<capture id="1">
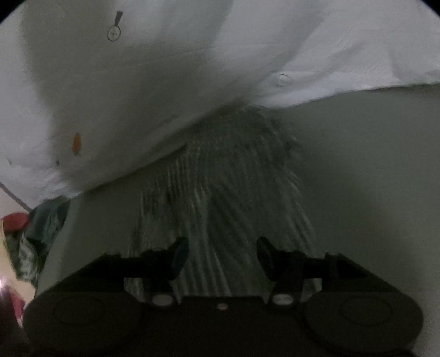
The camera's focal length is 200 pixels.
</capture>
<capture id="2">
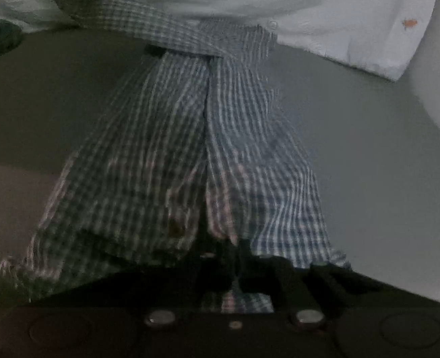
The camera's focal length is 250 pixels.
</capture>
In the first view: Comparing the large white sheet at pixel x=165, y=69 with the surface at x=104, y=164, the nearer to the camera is the large white sheet at pixel x=165, y=69.
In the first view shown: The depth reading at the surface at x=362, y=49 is 9 inches.
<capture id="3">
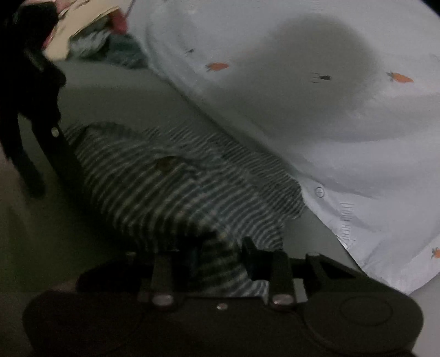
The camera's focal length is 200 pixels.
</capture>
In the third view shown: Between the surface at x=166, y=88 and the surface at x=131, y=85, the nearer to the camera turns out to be the surface at x=131, y=85.
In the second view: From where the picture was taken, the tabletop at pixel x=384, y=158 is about 16 inches away.
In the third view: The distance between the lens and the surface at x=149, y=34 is 22 inches.
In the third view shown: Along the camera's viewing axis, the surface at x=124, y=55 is 20 inches out.
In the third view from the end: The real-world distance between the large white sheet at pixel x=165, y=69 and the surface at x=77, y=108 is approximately 8 inches.
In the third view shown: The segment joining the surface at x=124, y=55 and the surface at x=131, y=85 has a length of 6 inches.
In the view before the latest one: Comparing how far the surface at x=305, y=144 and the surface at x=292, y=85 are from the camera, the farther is the surface at x=292, y=85.
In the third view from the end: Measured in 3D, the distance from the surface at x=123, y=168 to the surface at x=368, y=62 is 22 inches.
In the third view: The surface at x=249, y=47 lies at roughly 16 inches from the camera.
